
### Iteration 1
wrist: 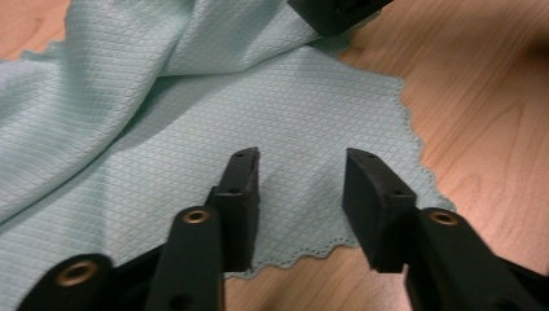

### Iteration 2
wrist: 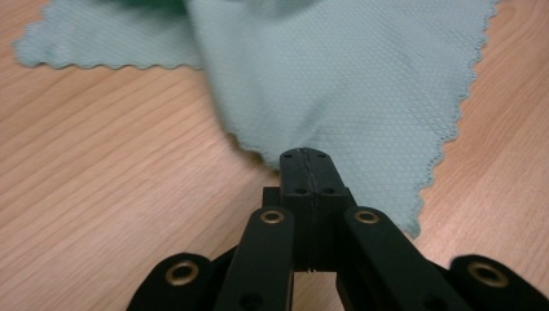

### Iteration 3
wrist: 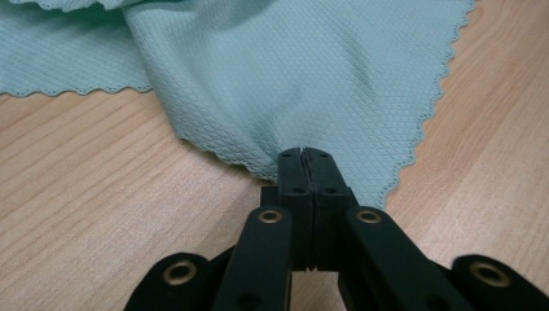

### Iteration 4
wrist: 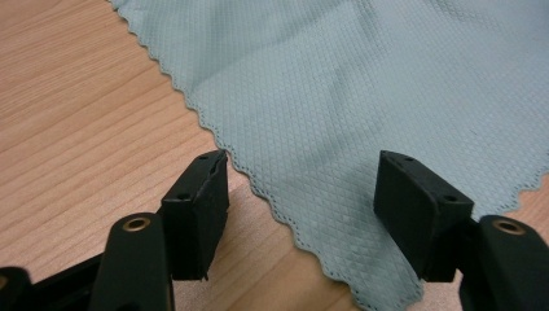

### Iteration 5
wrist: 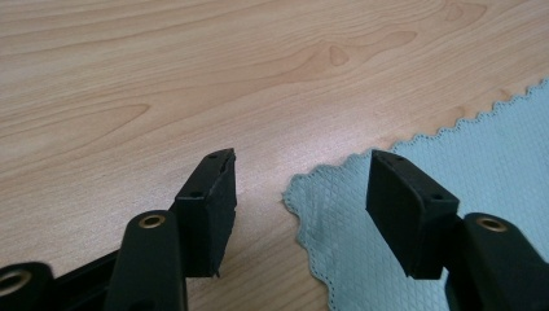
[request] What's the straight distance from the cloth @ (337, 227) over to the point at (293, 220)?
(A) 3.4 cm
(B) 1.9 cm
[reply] B
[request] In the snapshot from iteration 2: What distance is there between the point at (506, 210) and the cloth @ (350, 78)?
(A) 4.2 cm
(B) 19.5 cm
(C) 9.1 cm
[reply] C
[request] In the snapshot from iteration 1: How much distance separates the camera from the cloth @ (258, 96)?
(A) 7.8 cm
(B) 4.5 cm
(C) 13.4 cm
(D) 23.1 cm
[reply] C
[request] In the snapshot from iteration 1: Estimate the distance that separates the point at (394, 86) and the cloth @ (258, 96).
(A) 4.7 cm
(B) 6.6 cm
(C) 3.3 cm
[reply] B
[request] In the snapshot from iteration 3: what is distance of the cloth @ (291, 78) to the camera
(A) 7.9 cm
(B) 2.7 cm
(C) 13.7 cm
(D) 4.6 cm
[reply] C
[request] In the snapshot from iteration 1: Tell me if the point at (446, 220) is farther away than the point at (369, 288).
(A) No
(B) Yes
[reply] A
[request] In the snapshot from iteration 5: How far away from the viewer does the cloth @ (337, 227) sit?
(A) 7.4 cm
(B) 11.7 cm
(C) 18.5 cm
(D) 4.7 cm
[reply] B
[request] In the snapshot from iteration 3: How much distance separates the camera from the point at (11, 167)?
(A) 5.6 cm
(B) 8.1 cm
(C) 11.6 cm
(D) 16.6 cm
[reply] C
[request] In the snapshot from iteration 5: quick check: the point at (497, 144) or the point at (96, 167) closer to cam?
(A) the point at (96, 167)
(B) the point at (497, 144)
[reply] A
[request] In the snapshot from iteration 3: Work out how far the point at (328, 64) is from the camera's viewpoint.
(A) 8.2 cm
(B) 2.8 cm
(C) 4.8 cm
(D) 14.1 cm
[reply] D
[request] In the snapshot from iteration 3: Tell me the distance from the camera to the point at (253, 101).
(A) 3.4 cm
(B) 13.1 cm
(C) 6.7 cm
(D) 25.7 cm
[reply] B
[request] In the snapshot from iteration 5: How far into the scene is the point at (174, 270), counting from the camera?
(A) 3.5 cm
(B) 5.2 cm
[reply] B
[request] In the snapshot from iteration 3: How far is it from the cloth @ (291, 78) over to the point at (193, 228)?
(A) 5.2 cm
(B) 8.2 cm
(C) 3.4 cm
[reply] B
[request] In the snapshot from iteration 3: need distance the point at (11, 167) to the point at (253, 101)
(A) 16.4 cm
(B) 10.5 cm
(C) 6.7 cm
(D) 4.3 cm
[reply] B
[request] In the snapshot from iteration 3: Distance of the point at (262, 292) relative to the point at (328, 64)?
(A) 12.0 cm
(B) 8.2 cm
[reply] A
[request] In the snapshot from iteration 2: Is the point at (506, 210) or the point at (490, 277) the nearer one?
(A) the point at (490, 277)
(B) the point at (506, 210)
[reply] A
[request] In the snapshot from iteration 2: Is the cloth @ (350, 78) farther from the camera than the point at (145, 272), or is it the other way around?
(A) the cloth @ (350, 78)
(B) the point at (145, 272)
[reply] A
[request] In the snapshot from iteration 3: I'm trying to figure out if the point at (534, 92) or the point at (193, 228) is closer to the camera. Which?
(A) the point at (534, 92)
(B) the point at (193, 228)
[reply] B
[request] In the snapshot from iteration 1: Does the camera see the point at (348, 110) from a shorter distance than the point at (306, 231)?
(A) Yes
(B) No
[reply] B
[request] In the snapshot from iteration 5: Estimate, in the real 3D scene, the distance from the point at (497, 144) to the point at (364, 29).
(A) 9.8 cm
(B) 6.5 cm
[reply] A
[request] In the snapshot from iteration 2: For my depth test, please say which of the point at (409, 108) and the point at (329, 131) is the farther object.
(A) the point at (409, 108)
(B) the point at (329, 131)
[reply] A
